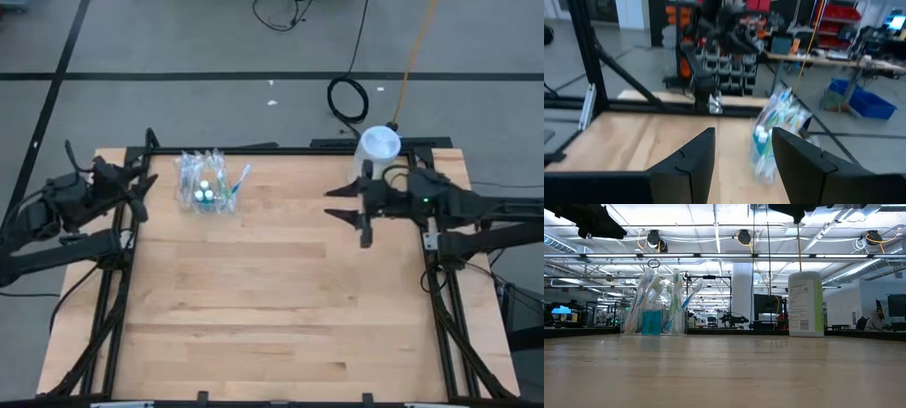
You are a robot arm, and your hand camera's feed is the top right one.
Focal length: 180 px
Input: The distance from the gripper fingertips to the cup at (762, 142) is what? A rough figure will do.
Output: About 39cm.
